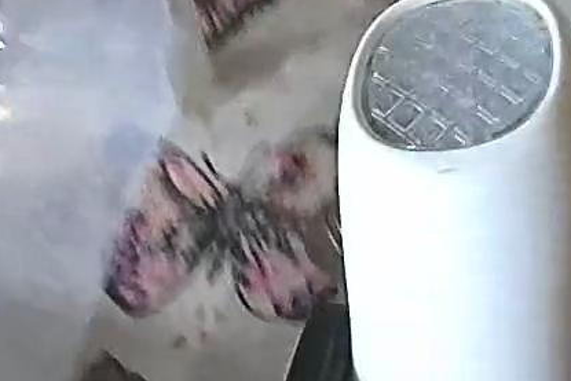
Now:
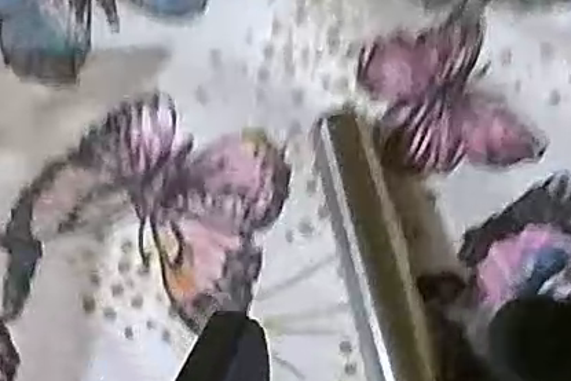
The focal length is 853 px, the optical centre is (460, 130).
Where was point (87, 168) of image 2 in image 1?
hidden
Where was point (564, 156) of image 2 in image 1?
out of view
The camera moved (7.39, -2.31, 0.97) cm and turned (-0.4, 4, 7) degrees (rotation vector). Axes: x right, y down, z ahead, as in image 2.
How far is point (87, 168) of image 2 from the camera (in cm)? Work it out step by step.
Same point in image 1: hidden, so can't triangulate
Depth ≈ 21.5 cm
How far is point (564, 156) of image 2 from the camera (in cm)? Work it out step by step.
Same point in image 1: out of view, so can't triangulate
Depth ≈ 20.9 cm
